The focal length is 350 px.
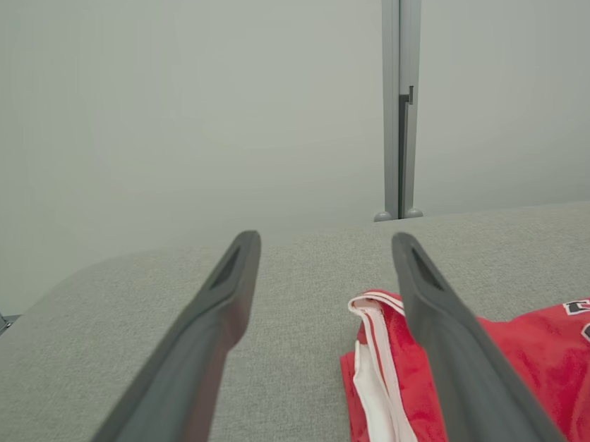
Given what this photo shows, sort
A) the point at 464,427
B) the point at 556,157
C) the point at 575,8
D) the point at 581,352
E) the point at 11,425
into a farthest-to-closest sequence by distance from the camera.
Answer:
the point at 556,157 > the point at 575,8 > the point at 11,425 > the point at 581,352 > the point at 464,427

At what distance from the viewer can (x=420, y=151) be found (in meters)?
0.696

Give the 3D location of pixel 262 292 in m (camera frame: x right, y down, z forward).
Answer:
(-0.032, 0.071, 0.356)

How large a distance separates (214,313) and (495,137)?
2.485 feet

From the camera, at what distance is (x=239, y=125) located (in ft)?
2.261

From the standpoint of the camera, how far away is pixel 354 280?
346 millimetres

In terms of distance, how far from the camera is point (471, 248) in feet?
1.186

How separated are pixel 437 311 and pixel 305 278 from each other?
29.6 cm

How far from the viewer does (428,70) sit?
0.621m

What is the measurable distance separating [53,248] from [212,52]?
0.588 metres

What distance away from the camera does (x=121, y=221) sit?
0.804m

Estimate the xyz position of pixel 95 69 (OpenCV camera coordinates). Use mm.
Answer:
(-359, -275, 655)

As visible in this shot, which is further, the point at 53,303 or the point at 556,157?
the point at 556,157

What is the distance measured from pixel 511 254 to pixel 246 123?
1.715 ft

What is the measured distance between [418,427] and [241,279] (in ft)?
0.541

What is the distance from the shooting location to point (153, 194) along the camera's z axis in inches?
30.31

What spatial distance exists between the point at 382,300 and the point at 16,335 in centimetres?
38.7

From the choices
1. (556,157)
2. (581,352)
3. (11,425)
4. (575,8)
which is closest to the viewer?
(581,352)

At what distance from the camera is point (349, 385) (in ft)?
0.755

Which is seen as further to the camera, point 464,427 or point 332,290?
point 332,290

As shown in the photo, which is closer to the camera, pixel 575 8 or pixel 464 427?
pixel 464 427

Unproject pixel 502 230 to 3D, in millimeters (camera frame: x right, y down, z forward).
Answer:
(248, 11, 390)

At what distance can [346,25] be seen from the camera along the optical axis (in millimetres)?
594
